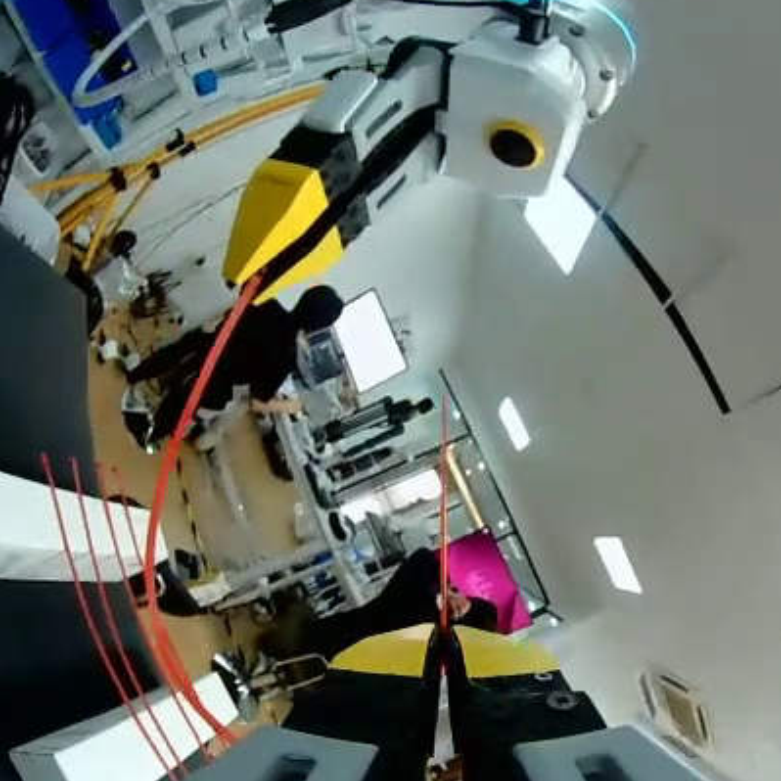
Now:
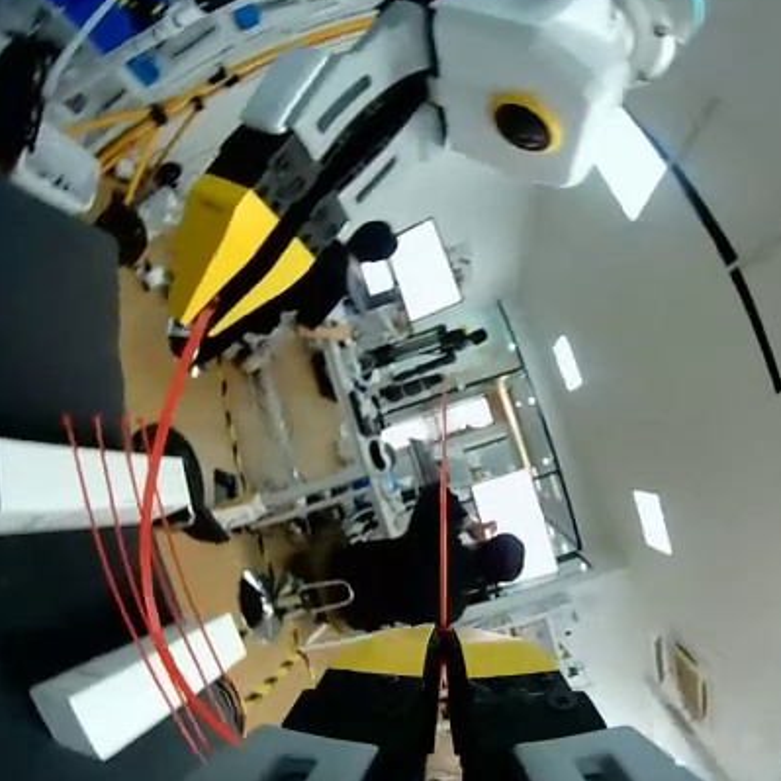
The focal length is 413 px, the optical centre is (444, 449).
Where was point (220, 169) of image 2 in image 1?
[285, 156]
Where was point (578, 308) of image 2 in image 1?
[521, 367]
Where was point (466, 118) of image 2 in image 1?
[463, 145]
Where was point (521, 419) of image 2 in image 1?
[472, 486]
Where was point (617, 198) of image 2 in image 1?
[552, 254]
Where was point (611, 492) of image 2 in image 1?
[572, 544]
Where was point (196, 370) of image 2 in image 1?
[150, 448]
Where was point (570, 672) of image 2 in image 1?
hidden
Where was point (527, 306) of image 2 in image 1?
[470, 372]
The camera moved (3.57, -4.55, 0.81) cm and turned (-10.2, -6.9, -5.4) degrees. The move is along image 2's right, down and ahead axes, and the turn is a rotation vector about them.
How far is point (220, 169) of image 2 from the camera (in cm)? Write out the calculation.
Same point in image 1: (285, 156)
Lens distortion: too large to triangulate
Depth by eye: about 8.9 cm
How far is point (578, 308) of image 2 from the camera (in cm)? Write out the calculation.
Same point in image 1: (521, 367)
Lens distortion: too large to triangulate
Depth by eye: about 369.7 cm
